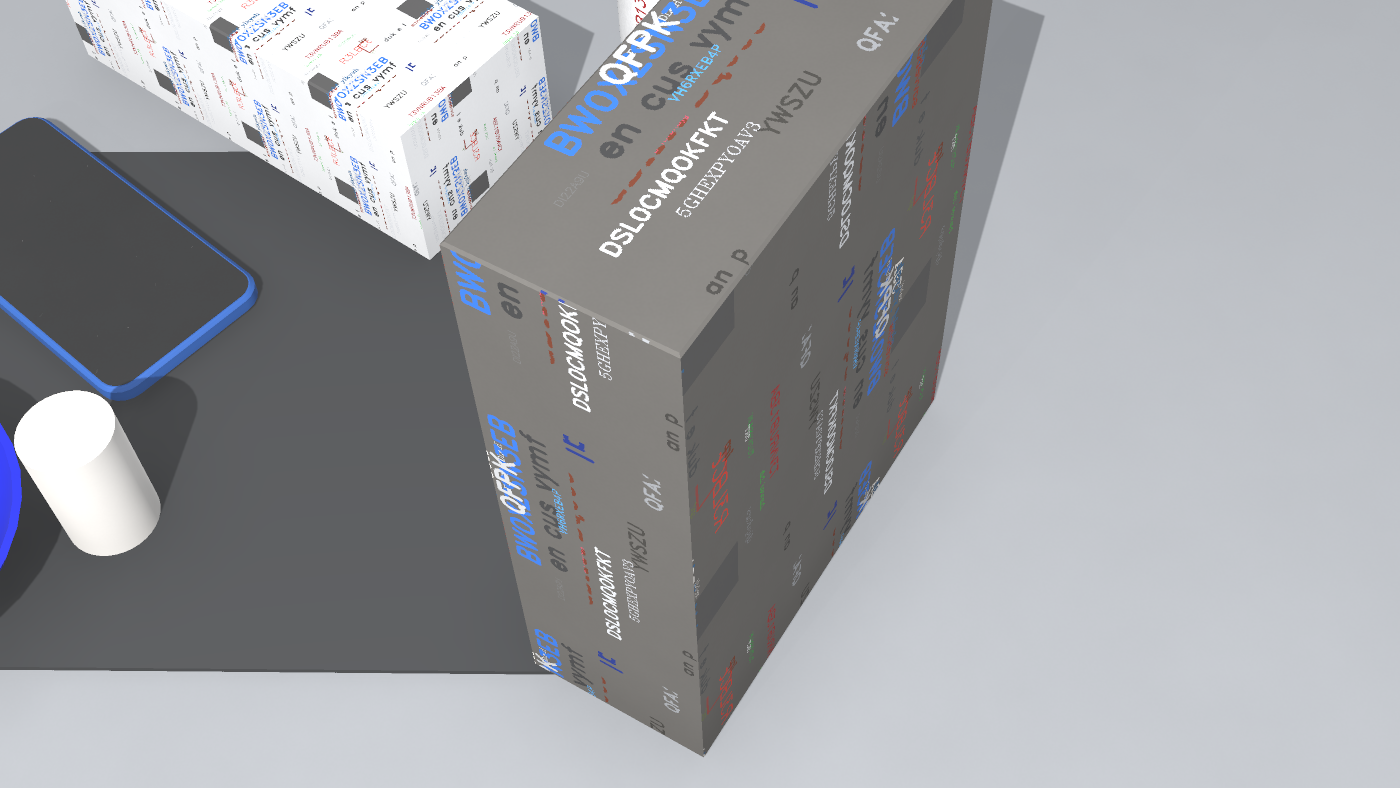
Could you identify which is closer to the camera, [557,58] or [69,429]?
[69,429]

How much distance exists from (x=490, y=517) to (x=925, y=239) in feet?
0.614

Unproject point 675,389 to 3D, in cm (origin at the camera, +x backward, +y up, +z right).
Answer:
(-38.2, 0.1, -0.5)

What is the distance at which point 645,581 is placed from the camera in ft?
1.532

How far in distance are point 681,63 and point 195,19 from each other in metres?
0.300

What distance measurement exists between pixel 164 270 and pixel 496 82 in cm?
14.7

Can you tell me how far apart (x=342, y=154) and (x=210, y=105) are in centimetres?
8.2

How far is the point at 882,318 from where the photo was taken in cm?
50.7

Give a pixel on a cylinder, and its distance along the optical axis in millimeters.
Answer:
(88, 472), 554 millimeters

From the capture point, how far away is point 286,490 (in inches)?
23.86

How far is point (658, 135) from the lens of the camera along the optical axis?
0.409 metres

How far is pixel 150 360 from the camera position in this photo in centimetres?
63.1

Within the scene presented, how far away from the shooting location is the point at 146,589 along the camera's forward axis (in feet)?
1.916

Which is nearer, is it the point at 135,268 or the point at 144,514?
the point at 144,514

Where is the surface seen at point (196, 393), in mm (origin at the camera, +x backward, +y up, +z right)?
(-632, 0, -186)

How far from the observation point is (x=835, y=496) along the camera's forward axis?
55.0 centimetres

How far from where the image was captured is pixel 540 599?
51.9 centimetres

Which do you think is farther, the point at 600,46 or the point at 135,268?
the point at 600,46
